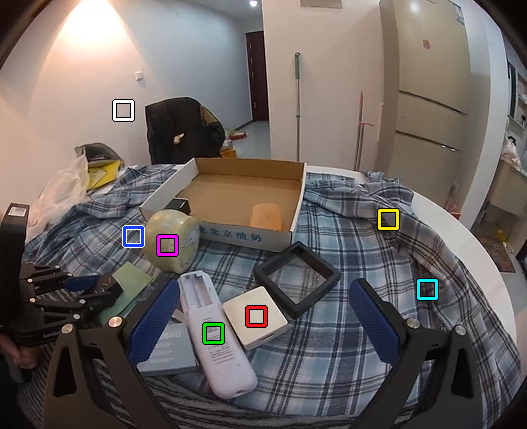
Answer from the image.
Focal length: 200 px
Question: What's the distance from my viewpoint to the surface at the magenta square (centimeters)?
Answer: Approx. 19.3 centimetres

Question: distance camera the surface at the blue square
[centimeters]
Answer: Approx. 28.9 centimetres

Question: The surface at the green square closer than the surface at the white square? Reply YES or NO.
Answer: YES

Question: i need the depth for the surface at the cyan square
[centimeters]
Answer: Approx. 17.4 centimetres

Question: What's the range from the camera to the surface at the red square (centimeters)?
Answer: Approx. 16.8 centimetres

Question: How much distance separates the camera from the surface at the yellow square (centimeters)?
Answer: Approx. 24.1 centimetres

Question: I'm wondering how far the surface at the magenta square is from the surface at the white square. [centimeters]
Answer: Approx. 201.7 centimetres

